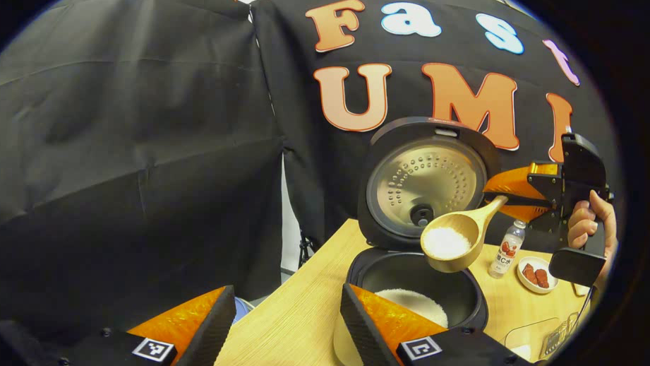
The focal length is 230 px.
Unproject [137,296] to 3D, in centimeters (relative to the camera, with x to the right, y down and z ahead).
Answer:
(-55.6, 39.2, 42.4)

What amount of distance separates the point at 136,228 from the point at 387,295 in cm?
64.9

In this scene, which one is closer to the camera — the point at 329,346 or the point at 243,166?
the point at 329,346

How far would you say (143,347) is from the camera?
4.0cm

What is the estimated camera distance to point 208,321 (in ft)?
0.265

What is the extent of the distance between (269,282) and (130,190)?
3.554 ft

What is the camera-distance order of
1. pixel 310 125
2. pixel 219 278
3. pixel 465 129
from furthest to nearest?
pixel 310 125 > pixel 219 278 > pixel 465 129

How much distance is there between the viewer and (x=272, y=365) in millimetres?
250

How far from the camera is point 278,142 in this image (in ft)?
3.525

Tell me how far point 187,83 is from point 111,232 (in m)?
0.586

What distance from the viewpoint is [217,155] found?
2.377 feet

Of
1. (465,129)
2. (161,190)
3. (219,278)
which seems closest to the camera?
(465,129)

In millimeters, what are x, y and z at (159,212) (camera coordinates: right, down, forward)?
(-467, 89, 510)

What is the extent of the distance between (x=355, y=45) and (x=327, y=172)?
689 millimetres

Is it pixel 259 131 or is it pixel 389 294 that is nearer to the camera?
pixel 389 294

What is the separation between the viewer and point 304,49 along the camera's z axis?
2.997 feet

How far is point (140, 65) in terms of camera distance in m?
0.415

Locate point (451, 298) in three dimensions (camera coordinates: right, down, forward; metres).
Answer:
(0.244, 0.226, 0.316)

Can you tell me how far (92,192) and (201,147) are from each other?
15.59 inches

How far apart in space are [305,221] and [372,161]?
95.0 cm

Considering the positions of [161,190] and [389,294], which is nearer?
[389,294]

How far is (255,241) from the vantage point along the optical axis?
41.15 inches

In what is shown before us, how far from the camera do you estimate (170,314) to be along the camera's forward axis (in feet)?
0.261
